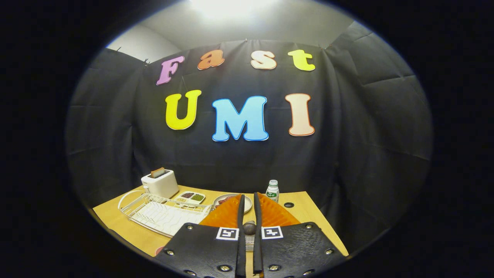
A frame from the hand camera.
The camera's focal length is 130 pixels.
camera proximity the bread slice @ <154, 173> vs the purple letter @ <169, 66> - the bread slice
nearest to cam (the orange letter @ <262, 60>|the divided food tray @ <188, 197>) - the divided food tray
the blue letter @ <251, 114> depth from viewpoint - 70.2 cm
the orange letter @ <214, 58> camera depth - 69.3 cm
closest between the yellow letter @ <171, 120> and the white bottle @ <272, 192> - the white bottle
